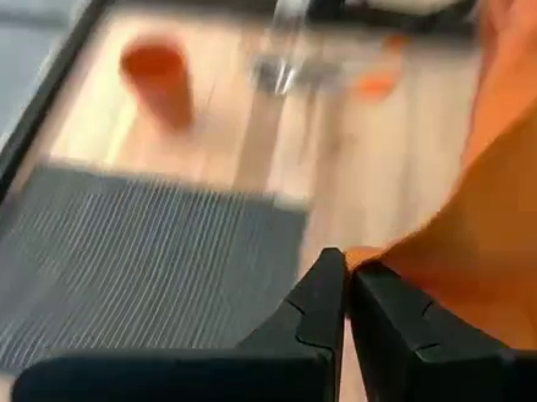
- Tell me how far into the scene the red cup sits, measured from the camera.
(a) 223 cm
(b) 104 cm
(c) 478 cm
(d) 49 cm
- d
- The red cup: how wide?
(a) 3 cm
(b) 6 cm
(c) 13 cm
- b
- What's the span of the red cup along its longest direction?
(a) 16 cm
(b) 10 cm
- b
